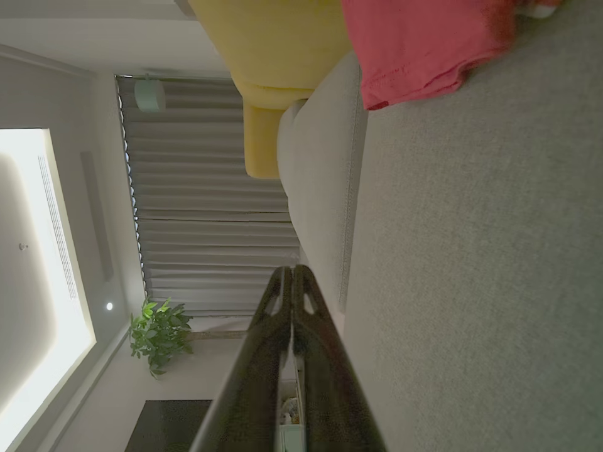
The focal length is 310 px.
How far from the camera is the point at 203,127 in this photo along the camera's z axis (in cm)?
348.8

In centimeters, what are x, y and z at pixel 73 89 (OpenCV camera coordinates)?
(-218.0, -131.2, 292.4)

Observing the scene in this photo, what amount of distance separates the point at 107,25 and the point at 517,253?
2.15m

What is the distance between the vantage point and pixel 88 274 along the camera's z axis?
125.93 inches

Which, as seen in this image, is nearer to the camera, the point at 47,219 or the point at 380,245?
the point at 380,245

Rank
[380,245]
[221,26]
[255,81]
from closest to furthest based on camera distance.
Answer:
[380,245]
[221,26]
[255,81]

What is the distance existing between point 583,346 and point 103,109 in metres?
4.11

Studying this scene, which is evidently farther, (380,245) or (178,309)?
(178,309)

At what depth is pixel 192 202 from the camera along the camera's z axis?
146.41 inches

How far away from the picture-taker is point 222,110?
3459 millimetres

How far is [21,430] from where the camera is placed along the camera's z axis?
203.4 centimetres

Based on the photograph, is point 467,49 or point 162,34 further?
point 162,34

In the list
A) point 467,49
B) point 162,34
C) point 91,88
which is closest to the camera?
point 467,49

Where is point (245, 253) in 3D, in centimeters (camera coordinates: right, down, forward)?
(-72.1, 36.3, 397.2)

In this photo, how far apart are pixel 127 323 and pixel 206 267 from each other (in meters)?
1.37

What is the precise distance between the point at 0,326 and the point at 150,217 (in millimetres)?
1832

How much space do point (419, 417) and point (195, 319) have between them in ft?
14.17

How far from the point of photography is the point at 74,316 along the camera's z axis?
3070mm

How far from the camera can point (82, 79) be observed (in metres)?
3.06

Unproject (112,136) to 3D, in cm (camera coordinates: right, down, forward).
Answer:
(-209.1, -99.0, 339.1)

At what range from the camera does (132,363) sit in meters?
3.27

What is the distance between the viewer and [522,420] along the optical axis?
129 mm
